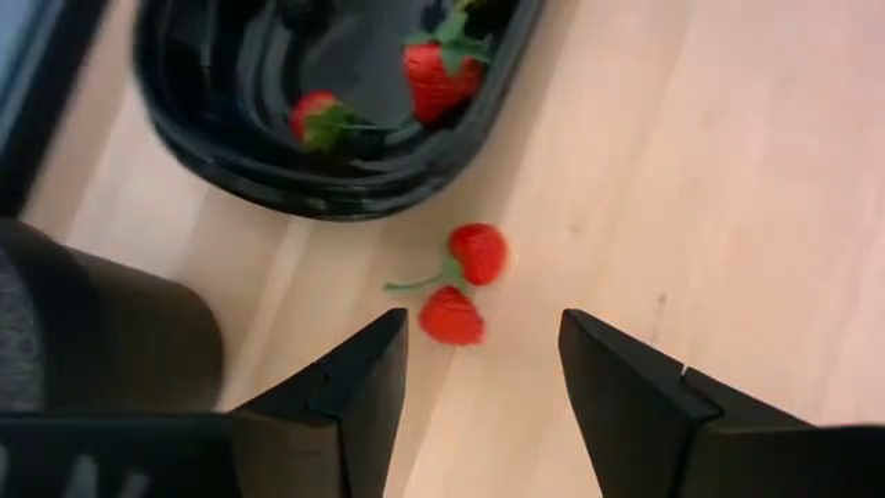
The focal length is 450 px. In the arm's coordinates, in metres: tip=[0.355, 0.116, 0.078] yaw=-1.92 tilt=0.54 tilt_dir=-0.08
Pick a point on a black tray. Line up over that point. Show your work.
Black tray: at (228, 68)
Spot straight below the gripper: (502, 331)
Gap right in the picture ≈ -0.124 m
Gap up in the picture ≈ 0.121 m
Picture right, in the arm's axes = (cos(yaw), sin(yaw)) = (cos(-1.92), sin(-1.92)) = (-0.342, -0.940)
Picture up, in the arm's axes = (-sin(yaw), cos(yaw)) = (0.940, -0.342)
Move = gap right * picture right + gap up * picture up = -0.124 * (-0.342, -0.940) + 0.121 * (0.940, -0.342) = (0.156, 0.075) m
New position = tip + move = (0.355, 0.116) + (0.156, 0.075) = (0.511, 0.191) m
Length of the move = sqrt(0.156^2 + 0.075^2) = 0.173 m
Lined up already (within 0.02 m)? 0.173 >= 0.02, so no
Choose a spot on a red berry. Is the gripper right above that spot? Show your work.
Red berry: at (450, 318)
Spot straight below the gripper: (502, 331)
Gap right in the picture ≈ -0.020 m
Gap up in the picture ≈ 0.005 m
Picture right, in the arm's axes = (cos(yaw), sin(yaw)) = (cos(-1.92), sin(-1.92)) = (-0.342, -0.940)
Picture up, in the arm's axes = (-sin(yaw), cos(yaw)) = (0.940, -0.342)
Move = gap right * picture right + gap up * picture up = -0.020 * (-0.342, -0.940) + 0.005 * (0.940, -0.342) = (0.012, 0.017) m
New position = tip + move = (0.355, 0.116) + (0.012, 0.017) = (0.367, 0.133) m
Length of the move = sqrt(0.012^2 + 0.017^2) = 0.021 m
Lined up (within 0.02 m)? 0.021 >= 0.02, so no
